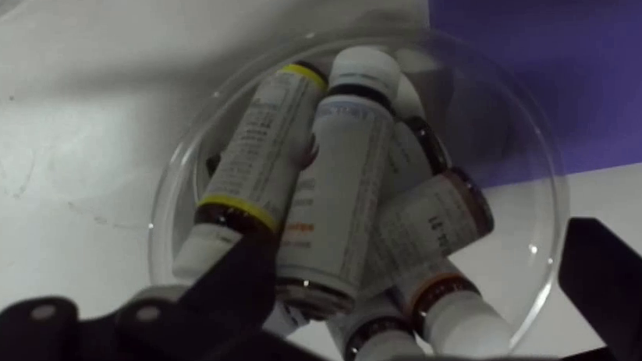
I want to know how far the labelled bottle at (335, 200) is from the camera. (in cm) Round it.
16 cm
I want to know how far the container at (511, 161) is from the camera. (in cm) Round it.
24 cm
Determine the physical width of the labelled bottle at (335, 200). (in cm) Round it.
2 cm
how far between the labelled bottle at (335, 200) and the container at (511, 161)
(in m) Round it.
0.12 m
